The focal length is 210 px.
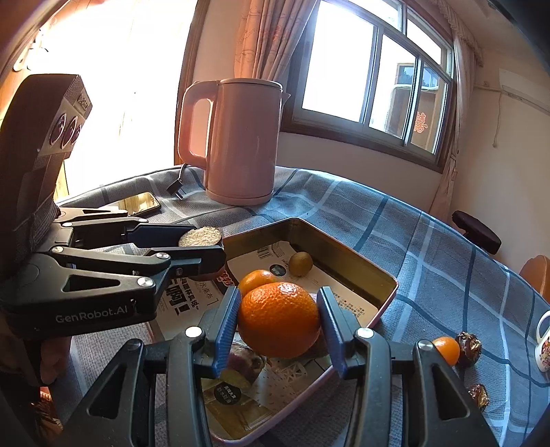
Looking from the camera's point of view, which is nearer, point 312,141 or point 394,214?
point 394,214

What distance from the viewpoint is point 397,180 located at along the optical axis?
59.78 inches

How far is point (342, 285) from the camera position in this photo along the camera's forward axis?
0.747ft

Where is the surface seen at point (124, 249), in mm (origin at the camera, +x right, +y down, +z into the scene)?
(-189, 16, 212)

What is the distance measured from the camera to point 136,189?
0.34 m

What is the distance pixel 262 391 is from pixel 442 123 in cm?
245.0

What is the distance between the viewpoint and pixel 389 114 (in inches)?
50.40

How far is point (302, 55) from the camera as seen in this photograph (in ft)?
2.67

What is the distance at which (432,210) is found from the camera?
1834mm

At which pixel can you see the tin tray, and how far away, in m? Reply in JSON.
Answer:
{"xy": [360, 266], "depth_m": 0.211}

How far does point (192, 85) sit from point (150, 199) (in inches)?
8.57

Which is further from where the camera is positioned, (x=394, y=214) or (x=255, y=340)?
(x=394, y=214)

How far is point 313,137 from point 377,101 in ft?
2.21

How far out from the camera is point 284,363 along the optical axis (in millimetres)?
145

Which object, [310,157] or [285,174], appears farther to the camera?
[310,157]

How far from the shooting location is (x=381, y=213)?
34.9cm

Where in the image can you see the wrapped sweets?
[468,347]

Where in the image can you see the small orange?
(446,350)

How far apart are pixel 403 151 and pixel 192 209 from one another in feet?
5.53

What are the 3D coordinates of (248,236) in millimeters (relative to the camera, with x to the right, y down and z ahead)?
(-30, -1, 222)
